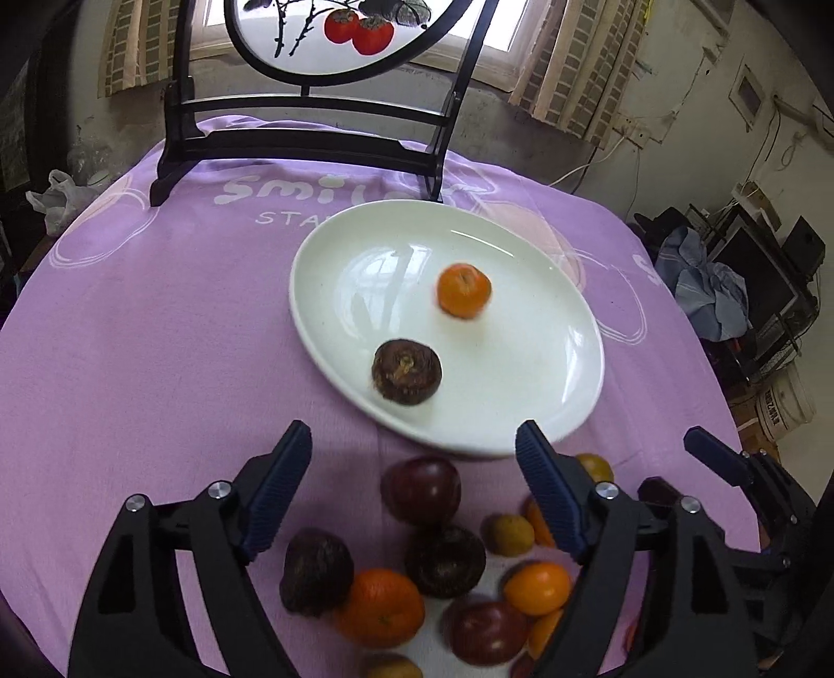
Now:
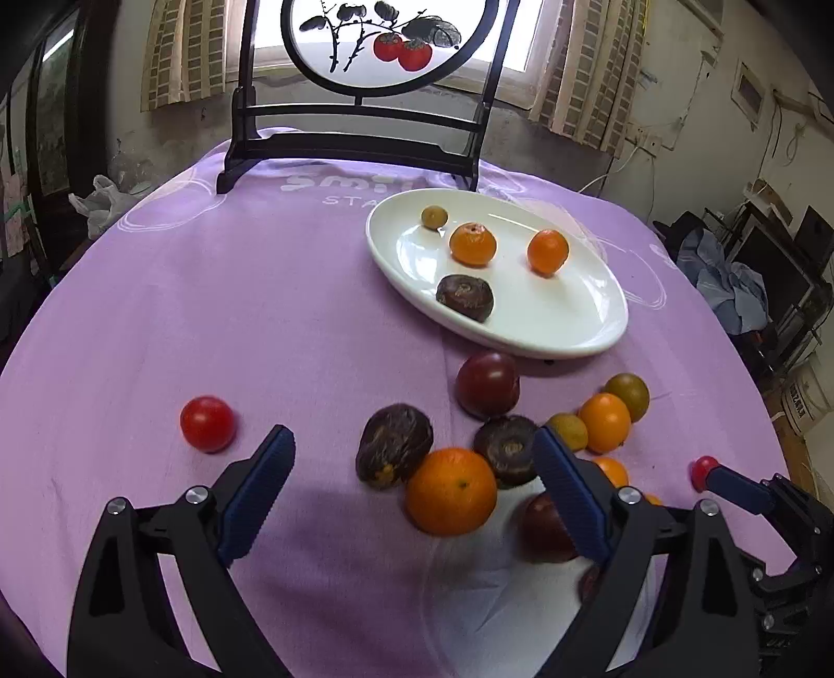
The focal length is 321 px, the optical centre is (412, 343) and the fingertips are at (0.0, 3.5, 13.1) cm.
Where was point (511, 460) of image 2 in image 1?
[443, 579]
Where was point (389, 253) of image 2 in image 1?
[321, 300]
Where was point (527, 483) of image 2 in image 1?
[461, 595]
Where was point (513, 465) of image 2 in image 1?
[444, 585]
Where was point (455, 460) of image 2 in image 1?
[379, 592]
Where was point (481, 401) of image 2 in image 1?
[415, 513]
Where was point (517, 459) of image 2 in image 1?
[449, 578]
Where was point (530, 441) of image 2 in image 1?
[467, 556]
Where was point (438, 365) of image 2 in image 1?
[371, 457]
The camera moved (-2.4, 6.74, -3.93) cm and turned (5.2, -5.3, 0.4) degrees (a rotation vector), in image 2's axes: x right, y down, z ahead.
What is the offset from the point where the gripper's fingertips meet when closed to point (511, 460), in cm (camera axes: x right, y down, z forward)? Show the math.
Same point in image 1: (443, 579)
Lens distortion: too large to triangulate
Depth by eye ~ 15.5 cm
Right of the camera ~ 5.2 cm
Down from the camera ~ 6.1 cm
From the fingertips = (right, down, depth) - fingertips = (5.2, 6.1, 15.5) - (0.0, 3.5, 13.1) = (5.2, 2.6, 2.4) cm
Is that point where the fingertips would close? no
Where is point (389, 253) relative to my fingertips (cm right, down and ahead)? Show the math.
Same point in image 1: (321, 300)
Lens distortion: small
Corrected for the turn = (321, 300) rotated by (-5.2, 5.3, -0.4) degrees = (353, 331)
Shift in y = 331 - 253 = 78 px
Pixels from centre = 331 - 343 = -12 px
Depth = (focal length * move down - pixels from centre * move ahead) / shift = (321 * 6.74 - (-12) * (-3.93)) / 78 = (2163.54 - 47.16) / 78 = 2116.38 / 78 = 27.1 cm
Right of the camera ~ -2.0 cm
Down from the camera ~ -7.8 cm
From the fingertips = (right, down, depth) - fingertips = (-2.0, -7.8, 27.1) - (0.0, 3.5, 13.1) = (-2.0, -11.3, 14.0) cm
Is that point where the fingertips would close? no
